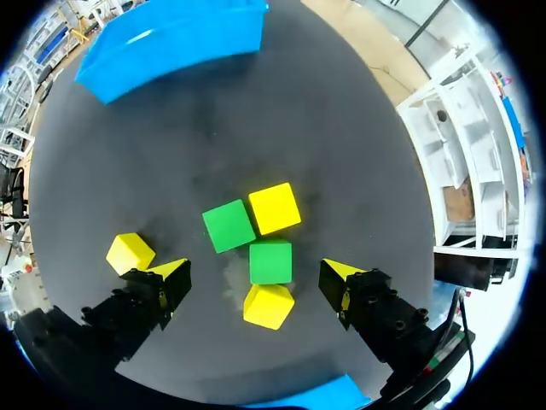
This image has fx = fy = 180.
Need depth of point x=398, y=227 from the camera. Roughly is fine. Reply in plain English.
Along the camera's viewing axis, point x=398, y=227 is 15cm out.
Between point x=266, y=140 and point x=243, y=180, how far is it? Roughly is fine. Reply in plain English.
Point x=243, y=180 and point x=266, y=140 sit about 4cm from each other.
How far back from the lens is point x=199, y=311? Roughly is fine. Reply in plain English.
Looking through the camera, point x=199, y=311 is about 13cm away.
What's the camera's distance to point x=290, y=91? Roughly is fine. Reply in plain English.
From where the picture was taken, point x=290, y=91 is about 16cm away.
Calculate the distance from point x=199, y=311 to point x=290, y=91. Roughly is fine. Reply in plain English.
Straight-line distance, point x=199, y=311 to point x=290, y=91: 23cm.
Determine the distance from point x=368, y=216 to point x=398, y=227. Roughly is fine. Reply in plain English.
A string stretched from point x=368, y=216 to point x=398, y=227 would measure 5cm.
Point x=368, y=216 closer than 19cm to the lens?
yes
